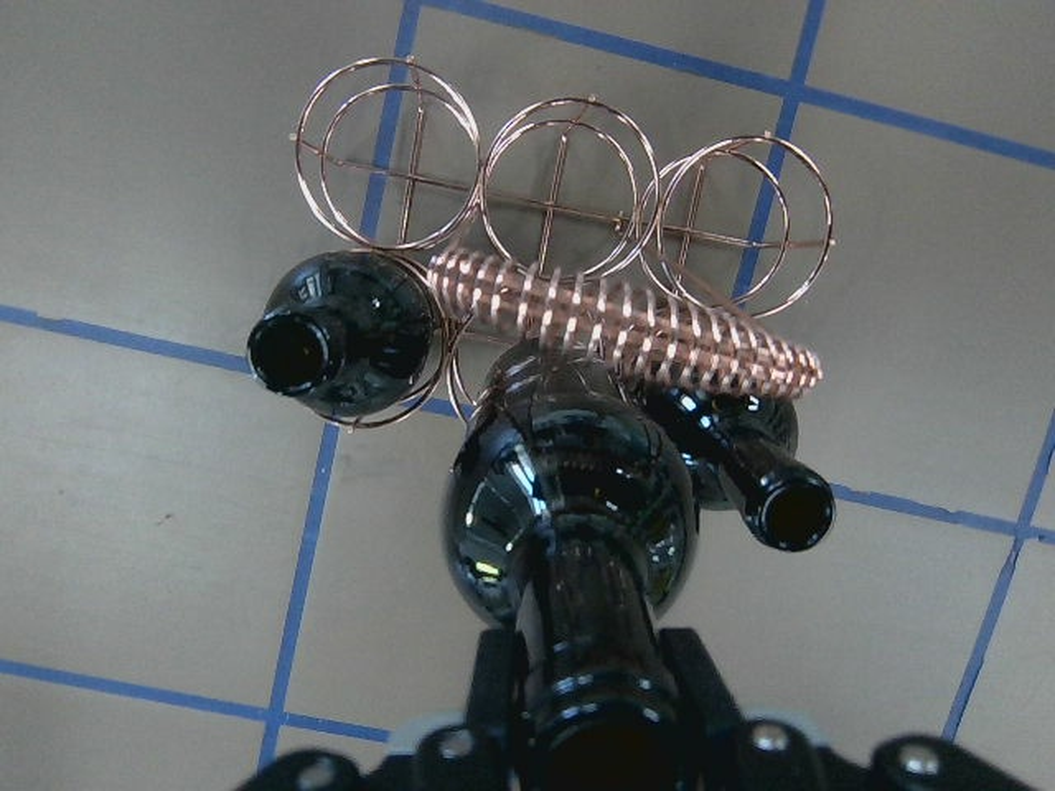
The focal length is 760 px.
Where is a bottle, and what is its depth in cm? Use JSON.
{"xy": [342, 336], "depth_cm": 24.2}
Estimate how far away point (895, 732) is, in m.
0.555
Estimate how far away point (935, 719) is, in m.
0.554
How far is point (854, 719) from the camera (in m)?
0.551
